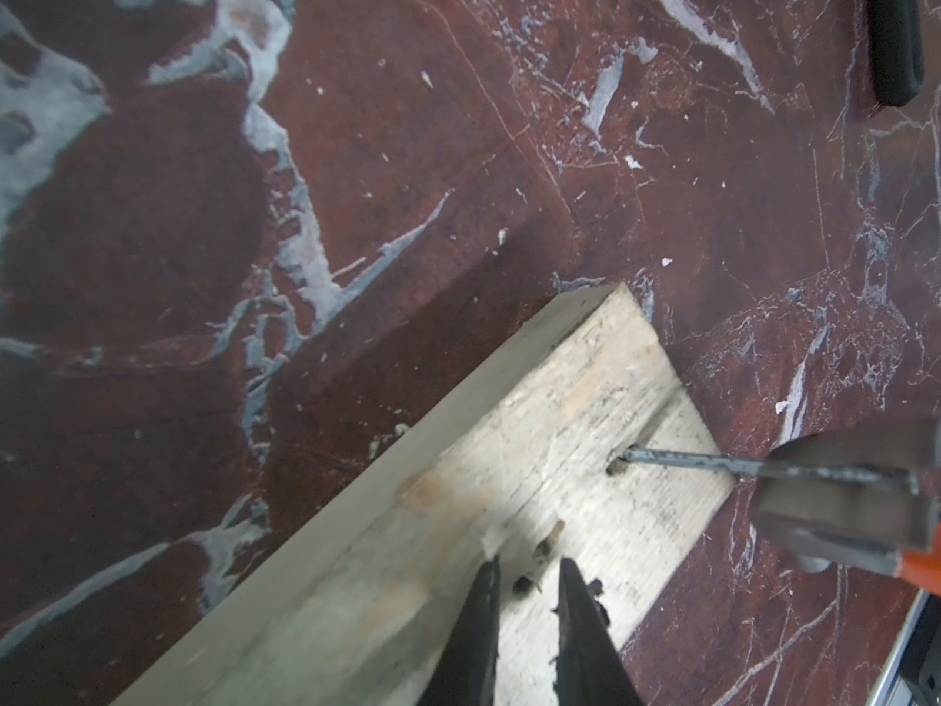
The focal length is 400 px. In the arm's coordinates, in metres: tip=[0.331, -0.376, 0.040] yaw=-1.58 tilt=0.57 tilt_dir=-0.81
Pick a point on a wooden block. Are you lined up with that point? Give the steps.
Wooden block: pixel (332, 628)
Spot straight below the gripper: (514, 559)
Gap right in the picture ≈ -0.042 m
Gap up in the picture ≈ -0.003 m
Picture right, in the arm's axes = (cos(yaw), sin(yaw)) = (cos(-1.58), sin(-1.58)) = (-0.009, -1.000)
Picture up, in the arm's axes = (-sin(yaw), cos(yaw)) = (1.000, -0.009)
Move = gap right × picture right + gap up × picture up = -0.042 × (-0.009, -1.000) + (-0.003) × (1.000, -0.009) = (-0.003, 0.042) m
Target = tip + move = (0.331, -0.376) + (-0.003, 0.042) = (0.328, -0.334) m
Length of the move = √((-0.003)² + 0.042²) = 0.042 m
Lined up (within 0.02 m)? 0.042 ≥ 0.02, so no
